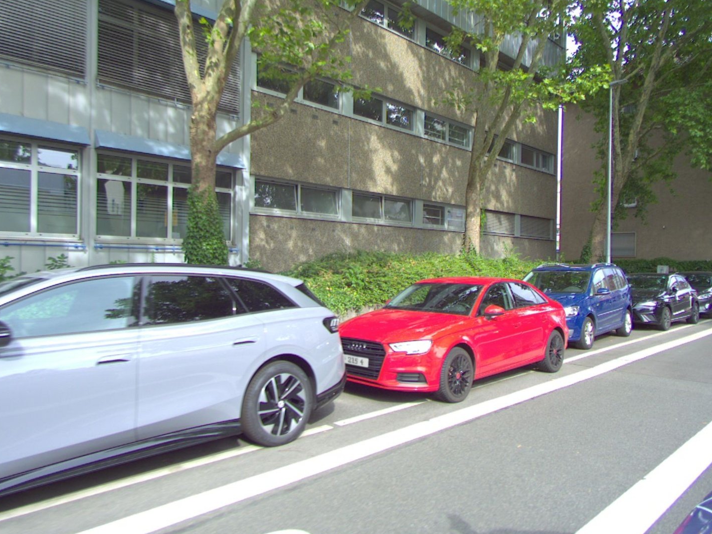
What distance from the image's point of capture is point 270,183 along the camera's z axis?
1634cm

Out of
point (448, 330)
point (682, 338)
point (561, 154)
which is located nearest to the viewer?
point (448, 330)

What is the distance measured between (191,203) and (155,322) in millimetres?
6589

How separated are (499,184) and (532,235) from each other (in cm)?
423

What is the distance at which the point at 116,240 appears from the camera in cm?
1186

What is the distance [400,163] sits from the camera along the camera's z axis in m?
20.3

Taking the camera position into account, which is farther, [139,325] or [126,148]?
[126,148]

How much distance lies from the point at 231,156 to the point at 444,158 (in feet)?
37.7

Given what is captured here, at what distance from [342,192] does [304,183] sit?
148 centimetres

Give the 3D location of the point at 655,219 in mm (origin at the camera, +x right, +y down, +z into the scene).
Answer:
(18058, -2788, 31679)

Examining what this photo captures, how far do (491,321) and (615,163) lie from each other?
1754cm

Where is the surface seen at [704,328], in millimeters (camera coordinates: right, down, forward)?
(8632, 1482, 13149)

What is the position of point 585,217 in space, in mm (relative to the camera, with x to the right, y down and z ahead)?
(15221, -3224, 34444)

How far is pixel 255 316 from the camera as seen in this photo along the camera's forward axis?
4.21 m

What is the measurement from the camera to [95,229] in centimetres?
1156

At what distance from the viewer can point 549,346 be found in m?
7.56

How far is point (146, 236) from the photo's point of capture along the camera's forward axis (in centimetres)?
1247

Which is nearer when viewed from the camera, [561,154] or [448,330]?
[448,330]

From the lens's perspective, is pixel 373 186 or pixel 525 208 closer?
pixel 373 186

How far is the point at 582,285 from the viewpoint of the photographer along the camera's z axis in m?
10.6

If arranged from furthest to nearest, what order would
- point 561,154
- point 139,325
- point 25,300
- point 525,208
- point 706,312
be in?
point 561,154 → point 525,208 → point 706,312 → point 139,325 → point 25,300

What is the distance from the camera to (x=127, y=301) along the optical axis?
3.55m

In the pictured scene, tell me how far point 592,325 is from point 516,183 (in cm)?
1947
